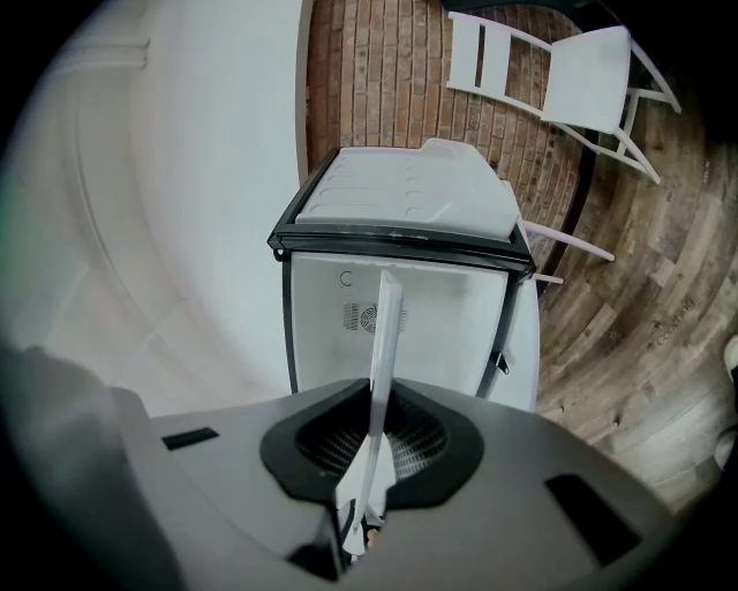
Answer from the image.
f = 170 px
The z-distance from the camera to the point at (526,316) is 26.6cm.
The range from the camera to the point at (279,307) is 109.5cm.
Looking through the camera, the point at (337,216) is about 26.2cm away.
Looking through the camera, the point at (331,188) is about 33.2cm away.
